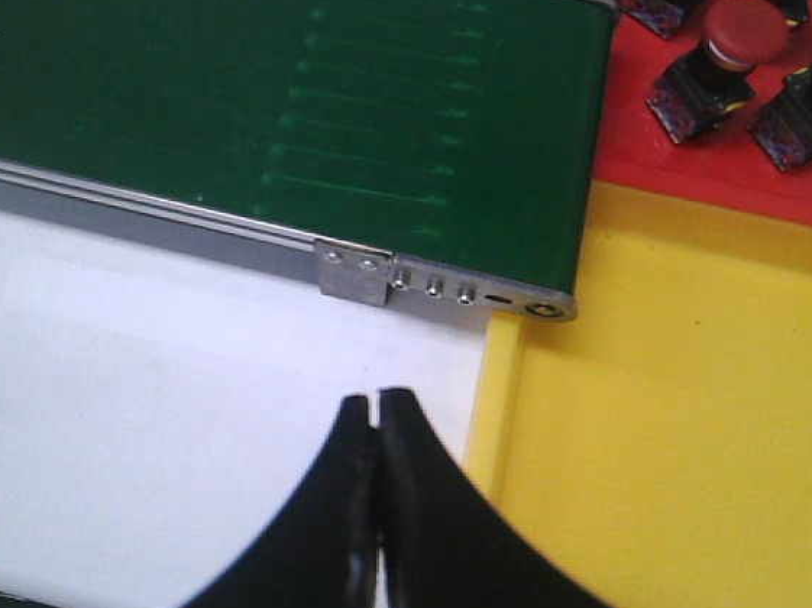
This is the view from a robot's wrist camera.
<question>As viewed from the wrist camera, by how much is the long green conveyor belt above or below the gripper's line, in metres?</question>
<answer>Nudge it 0.017 meters up.</answer>
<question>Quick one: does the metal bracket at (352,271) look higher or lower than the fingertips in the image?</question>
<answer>In the image, the metal bracket at (352,271) appears higher than the fingertips.</answer>
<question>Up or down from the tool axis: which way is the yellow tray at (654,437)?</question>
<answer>Shift down.</answer>
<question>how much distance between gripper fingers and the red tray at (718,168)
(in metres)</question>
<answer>0.341 meters in a straight line.</answer>
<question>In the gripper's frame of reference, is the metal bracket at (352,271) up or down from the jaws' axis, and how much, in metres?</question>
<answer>It's 0.048 meters down.</answer>
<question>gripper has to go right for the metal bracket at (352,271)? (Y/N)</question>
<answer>N</answer>
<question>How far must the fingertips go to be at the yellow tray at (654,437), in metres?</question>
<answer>0.264 meters, roughly.</answer>
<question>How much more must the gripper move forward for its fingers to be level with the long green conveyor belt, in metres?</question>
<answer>0.225 meters along the approach axis.</answer>
